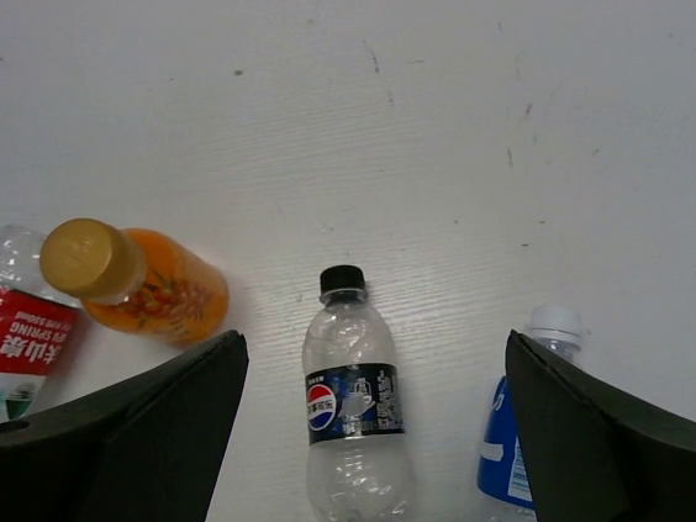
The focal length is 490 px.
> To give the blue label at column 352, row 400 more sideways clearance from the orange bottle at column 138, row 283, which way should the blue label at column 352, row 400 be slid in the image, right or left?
right
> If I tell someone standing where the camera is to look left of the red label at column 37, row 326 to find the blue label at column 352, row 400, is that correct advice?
no
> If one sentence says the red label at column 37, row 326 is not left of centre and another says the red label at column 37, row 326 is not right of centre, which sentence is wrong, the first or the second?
the first
